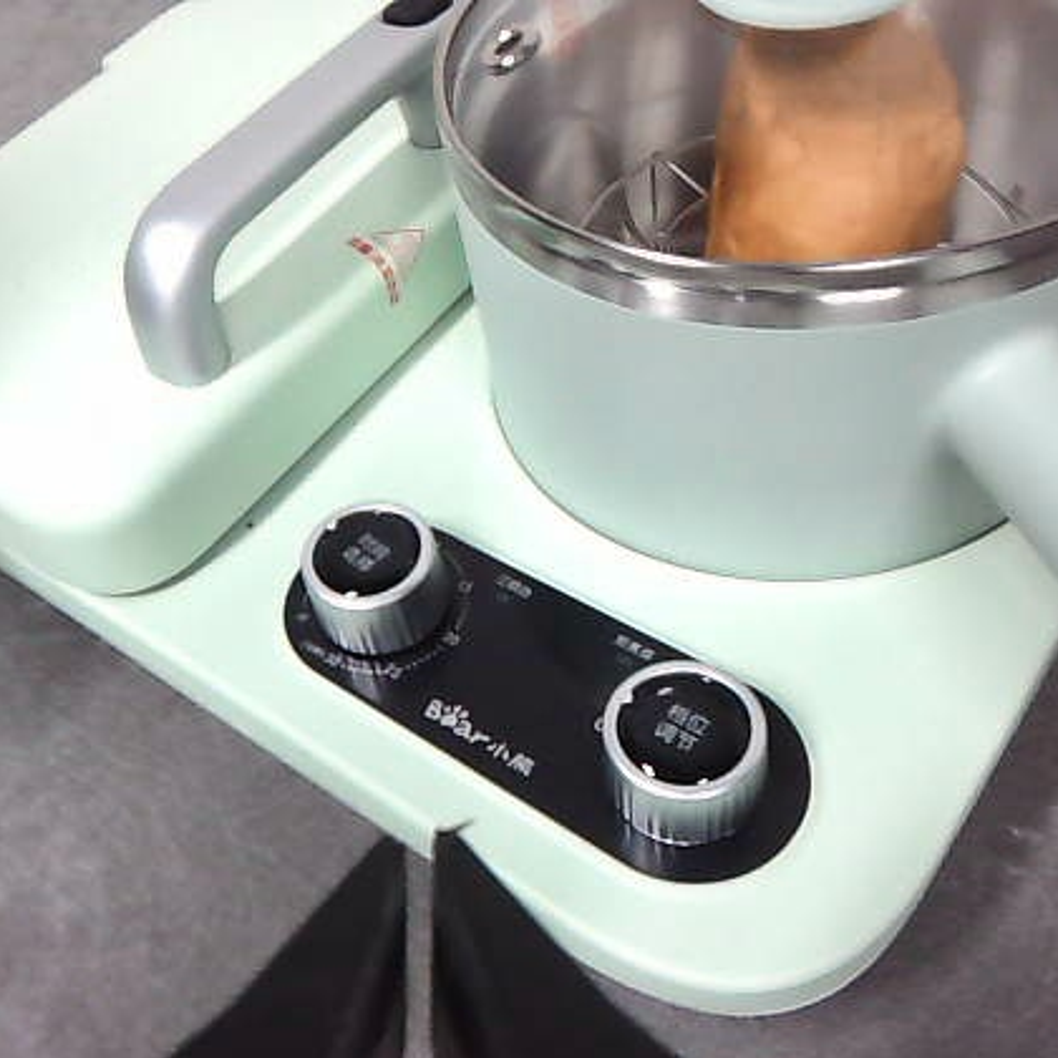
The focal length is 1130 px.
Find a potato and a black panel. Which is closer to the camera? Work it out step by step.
Potato: pixel (840, 149), depth ≈ 23.2 cm
Black panel: pixel (532, 709), depth ≈ 26.1 cm
Depths: 23.2 < 26.1
Closer to the camera: potato
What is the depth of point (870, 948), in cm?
22.2
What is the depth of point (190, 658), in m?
0.289
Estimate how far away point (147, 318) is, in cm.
28.6
